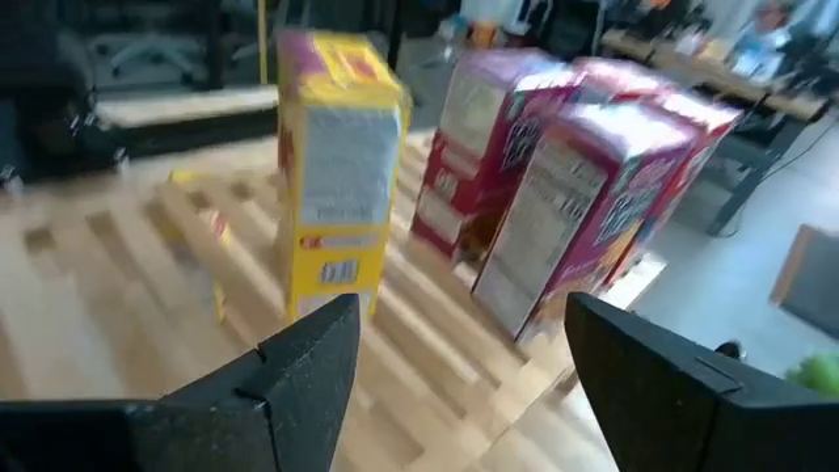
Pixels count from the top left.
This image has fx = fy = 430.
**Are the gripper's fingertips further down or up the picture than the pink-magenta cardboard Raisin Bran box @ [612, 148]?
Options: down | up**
down

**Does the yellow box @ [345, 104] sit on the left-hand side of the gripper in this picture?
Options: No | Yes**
Yes

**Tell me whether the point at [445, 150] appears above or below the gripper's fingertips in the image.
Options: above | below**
above

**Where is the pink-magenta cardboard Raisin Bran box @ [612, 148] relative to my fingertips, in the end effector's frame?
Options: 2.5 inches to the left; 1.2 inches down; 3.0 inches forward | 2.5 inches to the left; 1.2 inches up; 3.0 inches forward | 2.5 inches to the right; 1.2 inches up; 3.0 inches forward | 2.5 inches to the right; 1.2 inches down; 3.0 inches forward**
2.5 inches to the right; 1.2 inches up; 3.0 inches forward

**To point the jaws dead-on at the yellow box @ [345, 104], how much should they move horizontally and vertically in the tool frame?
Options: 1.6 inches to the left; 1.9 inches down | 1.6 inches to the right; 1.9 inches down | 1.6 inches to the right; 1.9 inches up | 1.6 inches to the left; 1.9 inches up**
1.6 inches to the left; 1.9 inches up

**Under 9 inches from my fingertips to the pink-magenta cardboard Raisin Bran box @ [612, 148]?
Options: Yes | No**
Yes

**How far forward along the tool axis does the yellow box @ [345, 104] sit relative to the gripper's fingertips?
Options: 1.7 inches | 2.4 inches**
2.4 inches

